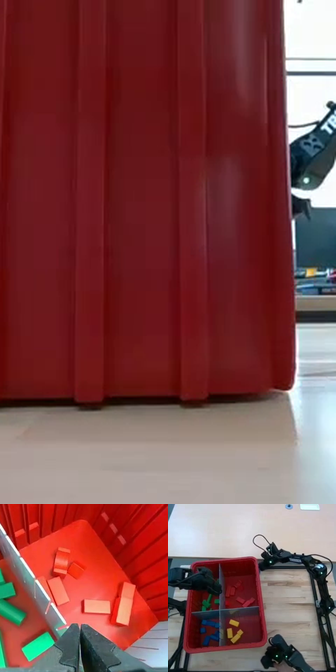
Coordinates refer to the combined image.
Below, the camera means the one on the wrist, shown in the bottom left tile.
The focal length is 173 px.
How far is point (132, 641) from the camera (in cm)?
39.7
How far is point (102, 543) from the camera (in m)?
0.436
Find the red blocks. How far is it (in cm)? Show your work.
Pixel: (58, 590)
Edge pixels: (52, 577), (63, 603)
Size in pixels = √((63 − 52)² + (603 − 577)²) = 28 px
Actual size ≈ 6.2 cm
Distance = focal length × actual size / size in pixels = 173 × 6.2 / 28 = 38.3 cm
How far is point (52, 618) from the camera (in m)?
0.252
